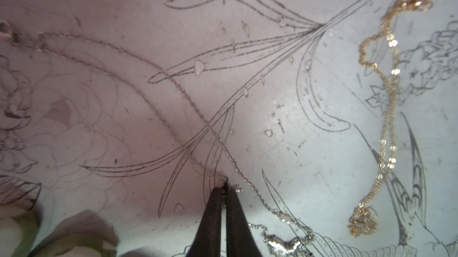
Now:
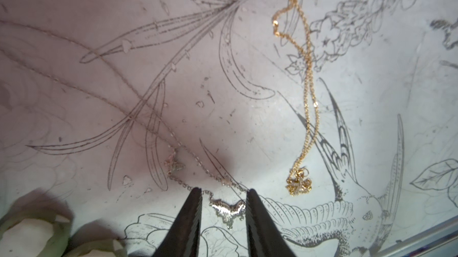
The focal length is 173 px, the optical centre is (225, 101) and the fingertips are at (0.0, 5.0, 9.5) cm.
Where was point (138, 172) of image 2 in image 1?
[192, 200]
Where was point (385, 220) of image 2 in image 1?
out of view
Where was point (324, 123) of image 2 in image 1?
[398, 161]
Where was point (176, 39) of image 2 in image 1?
[253, 63]
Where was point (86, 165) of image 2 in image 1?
[139, 190]
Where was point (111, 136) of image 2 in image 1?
[169, 162]
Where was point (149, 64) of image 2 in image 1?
[220, 87]
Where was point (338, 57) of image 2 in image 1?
[425, 90]
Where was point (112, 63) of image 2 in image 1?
[182, 84]
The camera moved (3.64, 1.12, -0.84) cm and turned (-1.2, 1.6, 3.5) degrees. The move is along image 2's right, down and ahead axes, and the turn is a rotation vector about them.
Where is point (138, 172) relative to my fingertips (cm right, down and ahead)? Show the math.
In image 1: (192, 200)
Lens distortion: small
Without the rotation = (192, 200) rotated by (1.2, -1.6, -3.5) degrees = (193, 198)
Disparity in x = 193 - 138 = 55 px
Pixels from centre = 193 - 225 = -32 px
Depth = (focal length * move right - pixels from centre * move ahead) / disparity = (173 * 3.64 - (-32) * (-0.84)) / 55 = (629.72 - 26.88) / 55 = 602.84 / 55 = 11.0 cm
Right of the camera ≈ -5.5 cm
Down from the camera ≈ 4.2 cm
From the fingertips = (right, down, depth) - fingertips = (-5.5, 4.2, 11.0) - (0.0, 5.0, 9.5) = (-5.5, -0.8, 1.5) cm
Would the fingertips close on that exact spot? no
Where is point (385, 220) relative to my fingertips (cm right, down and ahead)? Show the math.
In image 1: out of view, so can't triangulate
Depth ≈ 14.1 cm
Right of the camera ≈ 13.2 cm
Down from the camera ≈ 9.2 cm
From the fingertips = (right, down, depth) - fingertips = (13.2, 9.2, 14.1) - (0.0, 5.0, 9.5) = (13.2, 4.2, 4.6) cm
Would the fingertips close on that exact spot? no
